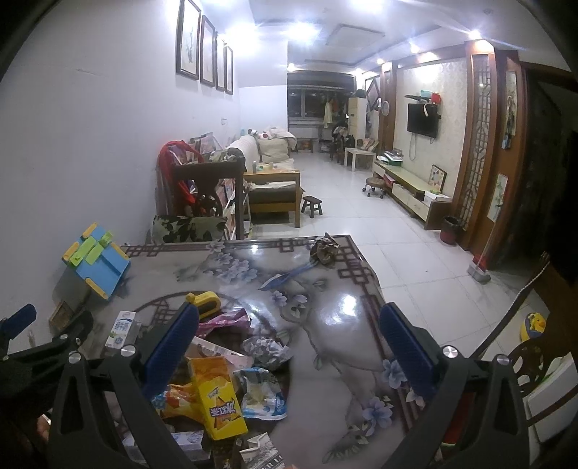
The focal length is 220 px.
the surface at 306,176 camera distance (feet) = 13.2
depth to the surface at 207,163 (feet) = 3.3
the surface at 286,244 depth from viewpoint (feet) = 2.3
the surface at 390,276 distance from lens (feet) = 5.5
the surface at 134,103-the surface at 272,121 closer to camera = surface at 134,103
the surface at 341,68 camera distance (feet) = 13.1
